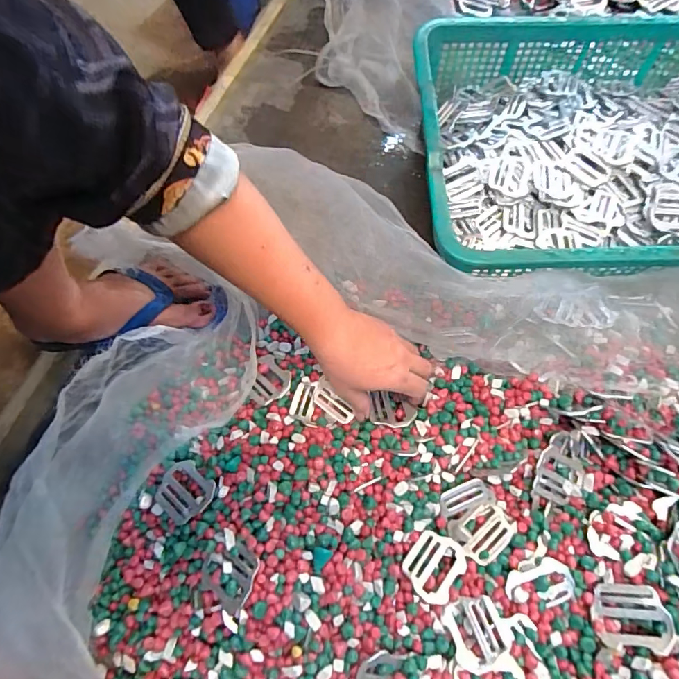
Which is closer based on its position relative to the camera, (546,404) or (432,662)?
(432,662)

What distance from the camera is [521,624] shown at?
1.295ft

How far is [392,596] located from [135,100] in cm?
42.7

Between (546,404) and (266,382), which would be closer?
(546,404)

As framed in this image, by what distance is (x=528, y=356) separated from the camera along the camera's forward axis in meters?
0.482

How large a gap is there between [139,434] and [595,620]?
470mm

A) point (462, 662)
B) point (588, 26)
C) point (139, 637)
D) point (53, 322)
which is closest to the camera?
point (462, 662)

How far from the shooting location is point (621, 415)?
449 mm

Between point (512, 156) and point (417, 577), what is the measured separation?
1.608ft

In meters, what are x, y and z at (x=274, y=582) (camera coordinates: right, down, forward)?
(-0.056, 0.209, 0.386)

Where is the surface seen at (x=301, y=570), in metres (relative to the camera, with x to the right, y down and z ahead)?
(-0.034, 0.203, 0.395)

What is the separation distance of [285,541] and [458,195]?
0.438 metres

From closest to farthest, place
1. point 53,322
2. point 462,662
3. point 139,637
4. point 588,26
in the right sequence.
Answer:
point 462,662
point 139,637
point 53,322
point 588,26

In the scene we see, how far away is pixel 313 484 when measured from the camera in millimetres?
419

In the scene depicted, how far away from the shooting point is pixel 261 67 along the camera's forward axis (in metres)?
0.736

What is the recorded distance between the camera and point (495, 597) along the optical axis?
1.338 feet

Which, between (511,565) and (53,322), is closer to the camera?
(511,565)

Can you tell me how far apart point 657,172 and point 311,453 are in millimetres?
537

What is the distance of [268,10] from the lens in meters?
0.829

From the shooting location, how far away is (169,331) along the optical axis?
484 millimetres

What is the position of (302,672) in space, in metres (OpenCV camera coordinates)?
(-0.030, 0.276, 0.372)

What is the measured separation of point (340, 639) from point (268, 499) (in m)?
0.131

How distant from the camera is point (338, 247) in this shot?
0.457 m
